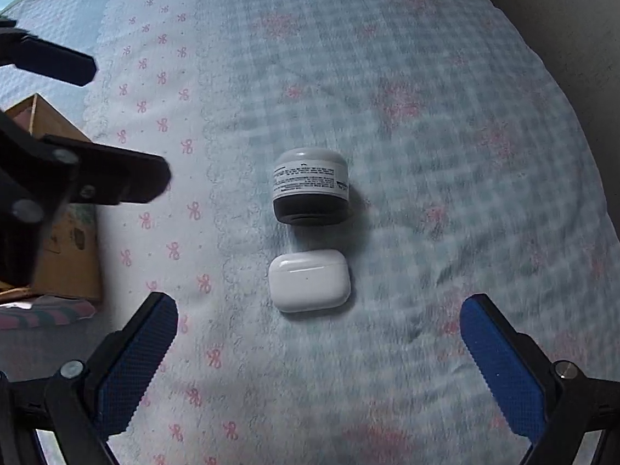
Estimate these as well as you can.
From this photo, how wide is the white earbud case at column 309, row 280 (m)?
Around 0.060 m, I'd say.

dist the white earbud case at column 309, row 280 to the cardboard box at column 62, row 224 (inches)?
Best guess: 8.0 in.

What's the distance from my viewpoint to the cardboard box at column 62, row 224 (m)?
Looks like 0.213 m.

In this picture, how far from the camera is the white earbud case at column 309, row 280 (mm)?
About 235 mm from the camera.

